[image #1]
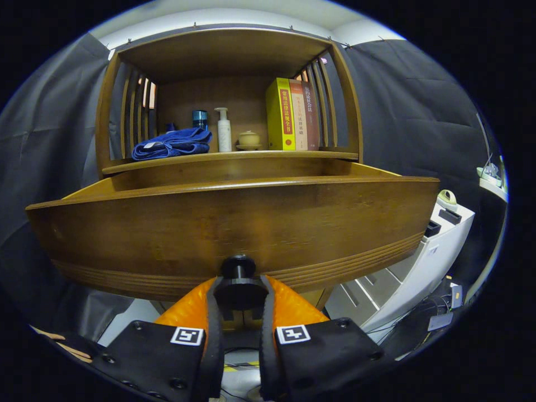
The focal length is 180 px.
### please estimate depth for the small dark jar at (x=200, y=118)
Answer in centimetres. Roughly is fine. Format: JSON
{"result_cm": 54}

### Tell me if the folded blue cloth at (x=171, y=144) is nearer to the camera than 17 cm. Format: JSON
{"result": false}

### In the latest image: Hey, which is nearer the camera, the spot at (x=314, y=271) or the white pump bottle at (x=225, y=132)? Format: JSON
{"result": "spot at (x=314, y=271)"}

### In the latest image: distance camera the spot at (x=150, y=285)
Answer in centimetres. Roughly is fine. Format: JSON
{"result_cm": 13}

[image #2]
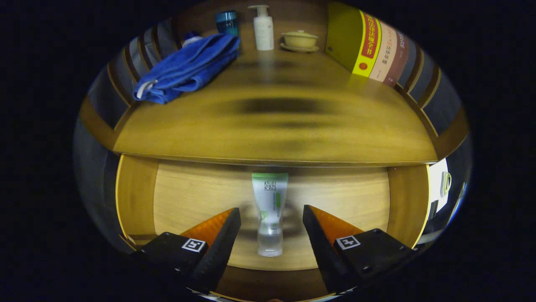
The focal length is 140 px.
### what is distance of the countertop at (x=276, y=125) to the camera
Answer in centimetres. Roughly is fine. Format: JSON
{"result_cm": 12}

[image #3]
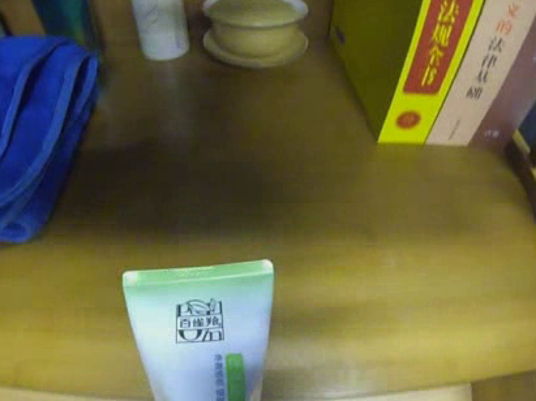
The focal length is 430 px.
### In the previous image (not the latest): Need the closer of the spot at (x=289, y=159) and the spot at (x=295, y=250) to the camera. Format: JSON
{"result": "spot at (x=289, y=159)"}

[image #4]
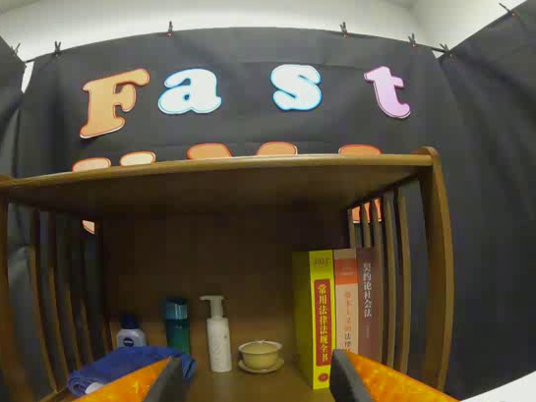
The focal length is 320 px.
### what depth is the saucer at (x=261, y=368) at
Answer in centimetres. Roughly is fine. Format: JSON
{"result_cm": 55}

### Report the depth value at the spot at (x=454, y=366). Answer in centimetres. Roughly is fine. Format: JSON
{"result_cm": 95}

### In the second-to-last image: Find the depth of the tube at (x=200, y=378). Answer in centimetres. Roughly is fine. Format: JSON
{"result_cm": 11}

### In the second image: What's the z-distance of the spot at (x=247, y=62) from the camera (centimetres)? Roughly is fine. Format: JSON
{"result_cm": 19}

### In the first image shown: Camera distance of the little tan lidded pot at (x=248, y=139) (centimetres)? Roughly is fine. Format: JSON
{"result_cm": 58}

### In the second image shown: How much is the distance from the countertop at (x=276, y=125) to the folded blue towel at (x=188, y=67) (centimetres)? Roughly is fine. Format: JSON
{"result_cm": 16}

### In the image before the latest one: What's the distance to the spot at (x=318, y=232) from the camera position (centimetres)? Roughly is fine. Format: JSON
{"result_cm": 26}

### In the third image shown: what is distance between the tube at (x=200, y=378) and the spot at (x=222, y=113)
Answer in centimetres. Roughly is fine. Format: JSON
{"result_cm": 25}

